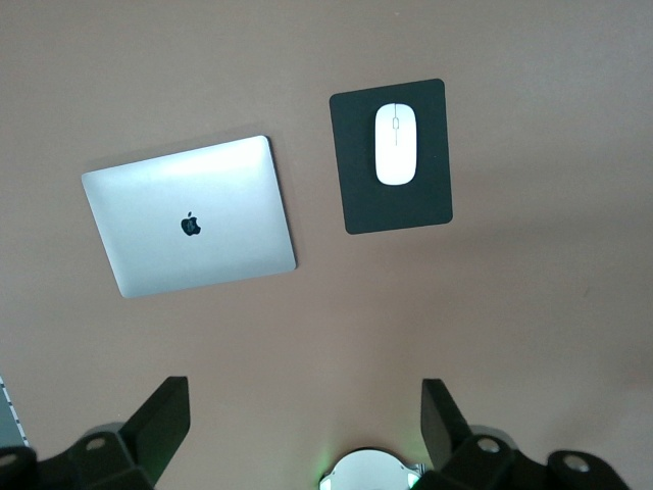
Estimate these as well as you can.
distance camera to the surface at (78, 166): 61.9cm
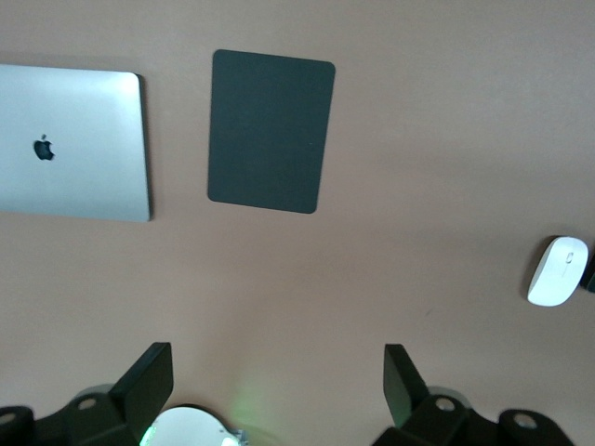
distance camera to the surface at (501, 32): 44.7cm
